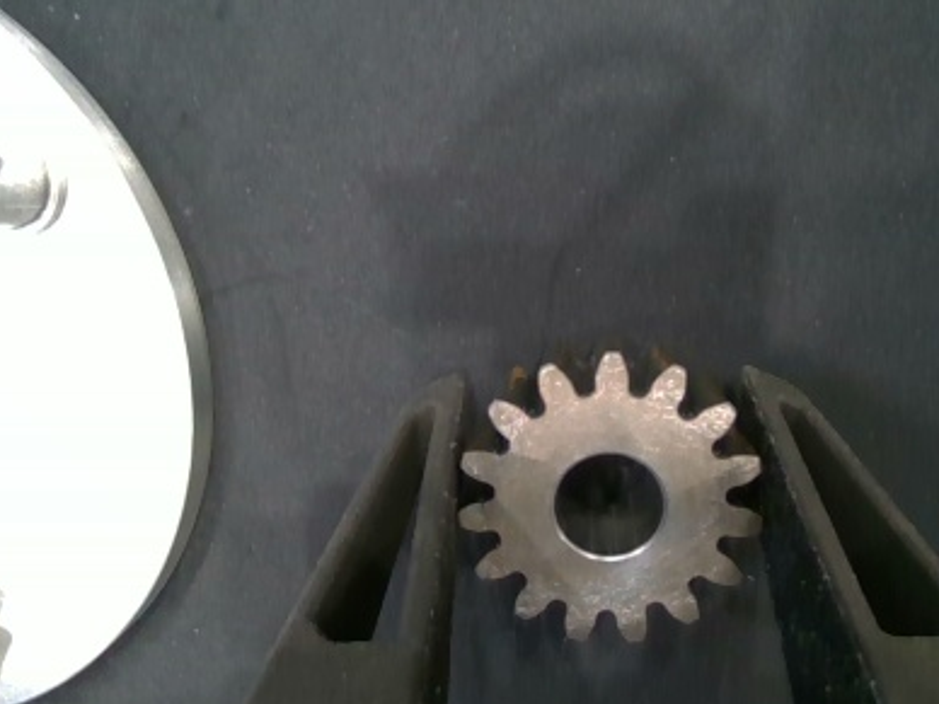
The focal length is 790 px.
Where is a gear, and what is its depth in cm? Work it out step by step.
Position in the image: (608, 446)
Endpoints: (606, 609), (616, 353)
Size in the image = sqrt((616 - 606)**2 + (609 - 353)**2) = 256 px
Physical size ~ 3.7 cm
Distance from the camera = focal length * physical size / size in the image = 790 * 3.7 / 256 = 11.4 cm
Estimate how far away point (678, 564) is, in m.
0.111
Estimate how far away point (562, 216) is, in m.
0.120
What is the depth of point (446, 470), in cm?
9.9
